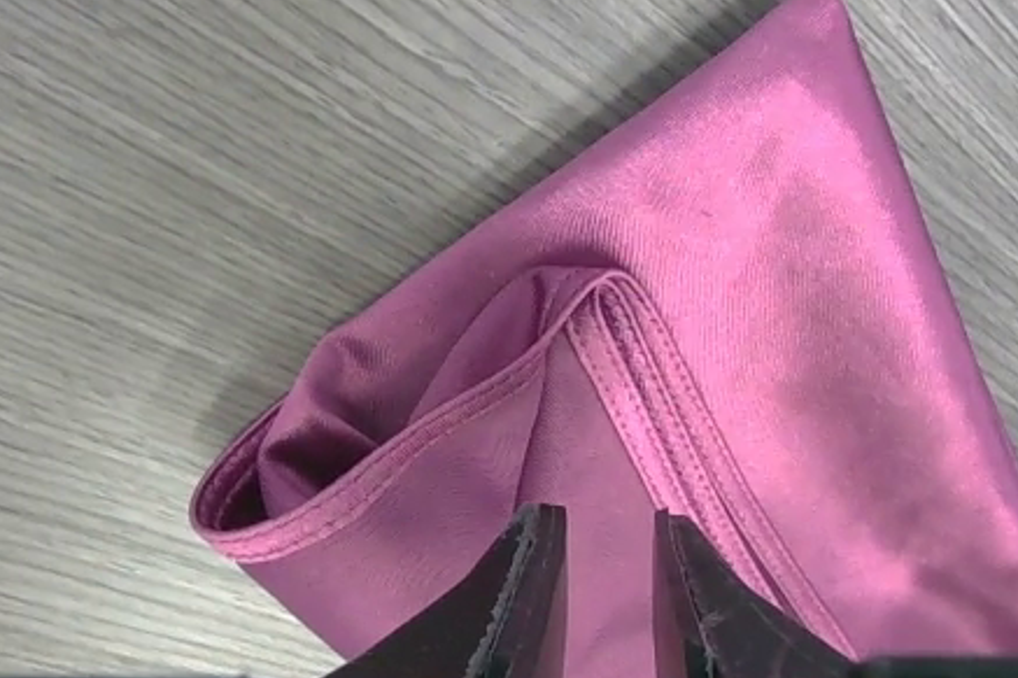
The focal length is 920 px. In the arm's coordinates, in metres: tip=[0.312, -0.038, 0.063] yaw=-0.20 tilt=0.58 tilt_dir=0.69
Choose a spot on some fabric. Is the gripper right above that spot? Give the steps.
Fabric: at (704, 327)
Where the gripper would land: (525, 421)
Offset right in the image ≈ 0.041 m
Offset up in the image ≈ 0.013 m
Image right, in the arm's axes = (cos(yaw), sin(yaw)) = (cos(-0.20), sin(-0.20)) = (0.980, -0.199)
Image up, in the arm's axes = (-sin(yaw), cos(yaw)) = (0.199, 0.980)
Move = offset right × image right + offset up × image up = 0.041 × (0.980, -0.199) + 0.013 × (0.199, 0.980) = (0.043, 0.005) m
New position = tip + move = (0.312, -0.038) + (0.043, 0.005) = (0.355, -0.033) m
Length of the move = √(0.043² + 0.005²) = 0.043 m
Lined up (within 0.02 m)? 0.043 ≥ 0.02, so no
